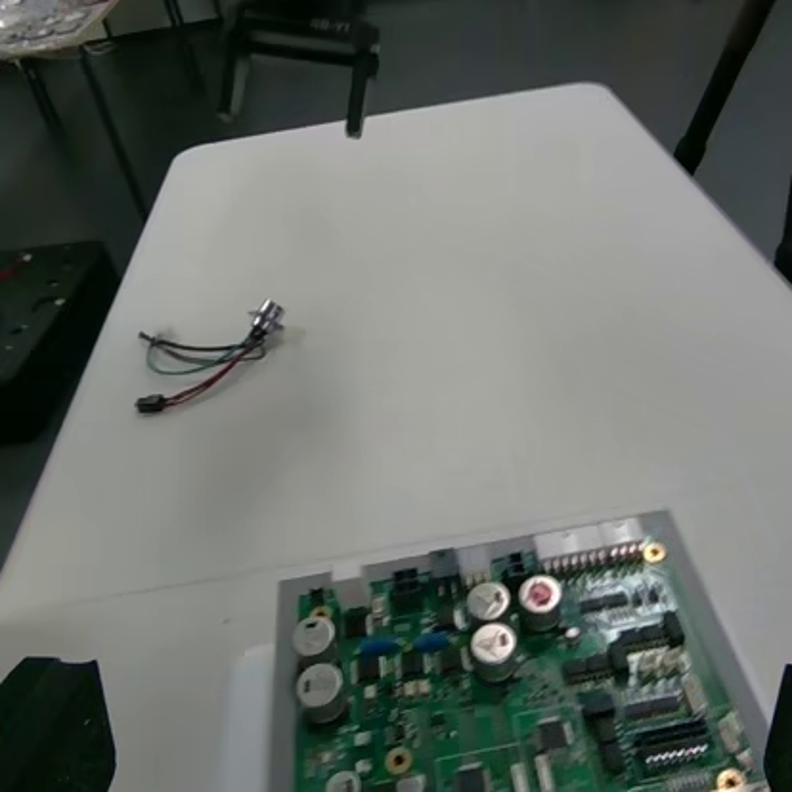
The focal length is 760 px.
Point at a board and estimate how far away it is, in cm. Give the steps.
Position in the image: (607, 743)
Edge pixels: (293, 751), (740, 722)
Span in pixels = sqrt((740 - 293)^2 + (751 - 722)^2) = 448 px
Real span ≈ 17.4 cm
Depth = focal length * real span / span in pixels = 760 * 17.4 / 448 = 29.5 cm
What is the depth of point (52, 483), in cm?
64.0
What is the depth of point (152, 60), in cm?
470.3
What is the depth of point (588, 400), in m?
0.65
